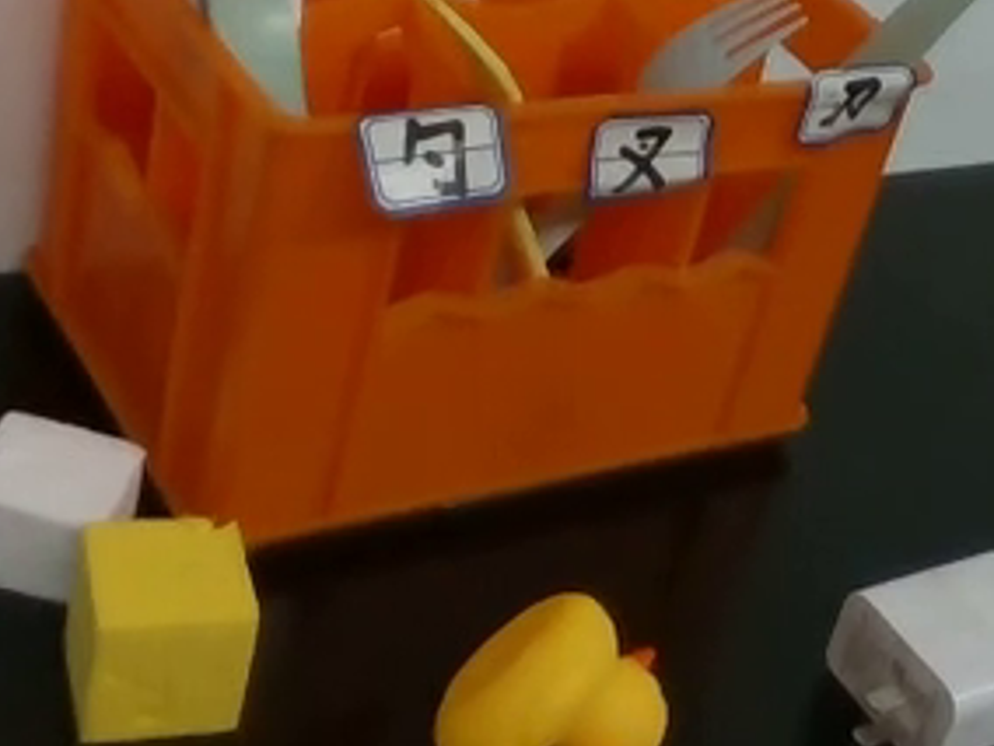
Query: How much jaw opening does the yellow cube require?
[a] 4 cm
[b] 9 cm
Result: [a] 4 cm
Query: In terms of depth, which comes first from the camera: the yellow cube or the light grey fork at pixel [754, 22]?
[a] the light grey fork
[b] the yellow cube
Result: [b] the yellow cube
